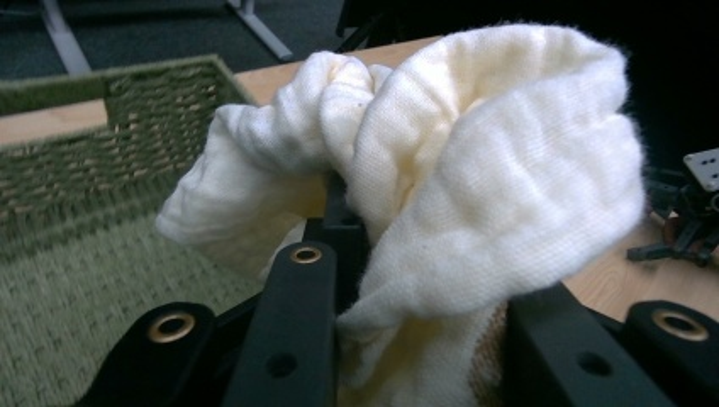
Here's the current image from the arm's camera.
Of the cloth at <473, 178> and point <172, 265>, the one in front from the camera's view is the cloth at <473, 178>.
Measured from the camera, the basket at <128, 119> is 291 mm away.
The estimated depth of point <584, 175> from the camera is 65 mm.
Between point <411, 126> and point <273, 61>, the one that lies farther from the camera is point <273, 61>.
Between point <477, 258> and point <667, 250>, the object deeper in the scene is point <667, 250>.
